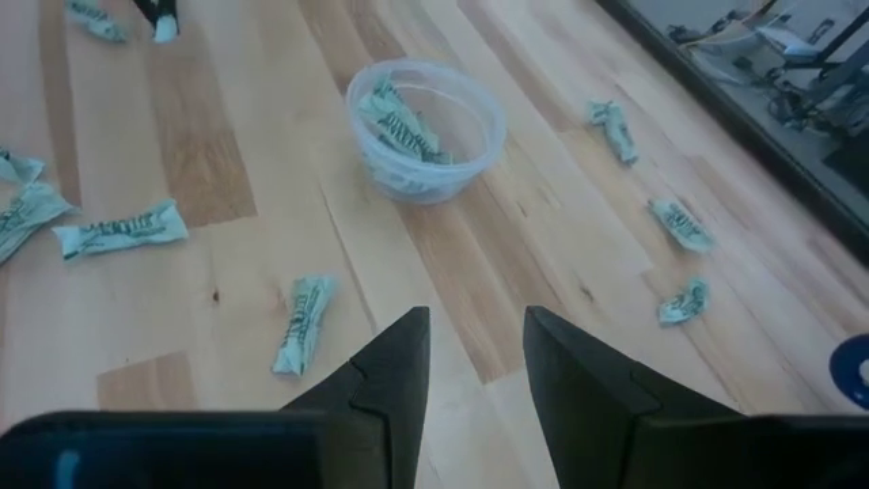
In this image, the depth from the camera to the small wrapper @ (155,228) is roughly 243 mm.
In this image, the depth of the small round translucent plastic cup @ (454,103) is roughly 328 mm.
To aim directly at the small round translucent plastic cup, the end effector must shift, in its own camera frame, up.
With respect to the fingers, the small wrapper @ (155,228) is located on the left.
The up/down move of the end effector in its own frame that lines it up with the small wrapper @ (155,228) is 20 mm down.
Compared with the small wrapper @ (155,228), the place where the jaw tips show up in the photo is lower.
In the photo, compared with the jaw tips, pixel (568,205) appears higher.
